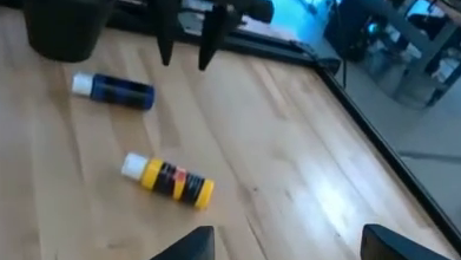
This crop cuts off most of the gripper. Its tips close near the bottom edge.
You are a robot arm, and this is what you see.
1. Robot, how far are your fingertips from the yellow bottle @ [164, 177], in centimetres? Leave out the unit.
33.2
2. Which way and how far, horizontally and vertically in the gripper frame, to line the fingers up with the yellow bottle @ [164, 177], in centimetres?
left: 11.7, down: 8.9
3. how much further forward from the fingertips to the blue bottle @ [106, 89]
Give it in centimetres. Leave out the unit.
39.7
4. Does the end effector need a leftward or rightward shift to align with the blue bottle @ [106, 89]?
left
